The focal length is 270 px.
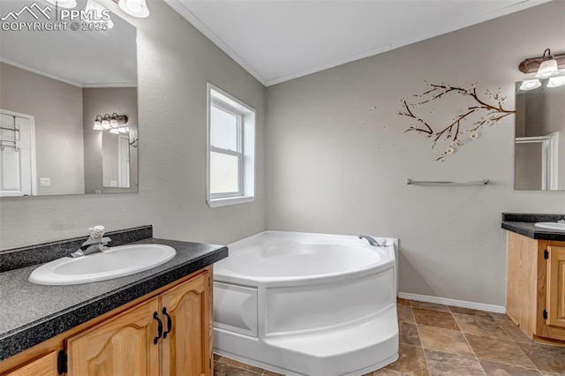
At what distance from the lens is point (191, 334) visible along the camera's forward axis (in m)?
1.27

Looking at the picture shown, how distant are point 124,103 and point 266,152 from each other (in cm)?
200

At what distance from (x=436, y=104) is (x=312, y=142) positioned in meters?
1.34

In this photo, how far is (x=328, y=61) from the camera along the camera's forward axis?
3047mm

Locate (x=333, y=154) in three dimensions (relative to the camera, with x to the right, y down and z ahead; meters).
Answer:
(0.59, -0.40, 3.13)

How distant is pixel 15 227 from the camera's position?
44.1 inches

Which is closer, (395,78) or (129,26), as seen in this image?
(129,26)

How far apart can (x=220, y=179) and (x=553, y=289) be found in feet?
9.57

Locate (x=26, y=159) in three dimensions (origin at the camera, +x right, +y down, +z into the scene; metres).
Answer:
(-1.09, -0.12, 1.14)

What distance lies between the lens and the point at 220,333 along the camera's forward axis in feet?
6.31

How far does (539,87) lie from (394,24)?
1.43 m

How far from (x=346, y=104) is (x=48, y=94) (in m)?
2.64

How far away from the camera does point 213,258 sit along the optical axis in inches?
53.7

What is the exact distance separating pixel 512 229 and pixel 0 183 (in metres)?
3.42

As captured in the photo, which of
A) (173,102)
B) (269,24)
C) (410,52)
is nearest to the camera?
(173,102)

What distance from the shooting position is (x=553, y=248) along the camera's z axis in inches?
79.0

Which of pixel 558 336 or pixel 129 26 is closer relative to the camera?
pixel 129 26

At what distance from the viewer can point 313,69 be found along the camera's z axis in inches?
125

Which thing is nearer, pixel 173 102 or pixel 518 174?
pixel 173 102

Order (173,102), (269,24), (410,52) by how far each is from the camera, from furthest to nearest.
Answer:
(410,52)
(269,24)
(173,102)

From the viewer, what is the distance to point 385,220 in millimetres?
2936

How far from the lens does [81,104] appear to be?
4.44 ft

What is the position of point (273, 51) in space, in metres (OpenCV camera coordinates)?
(-0.09, -1.38, 2.72)
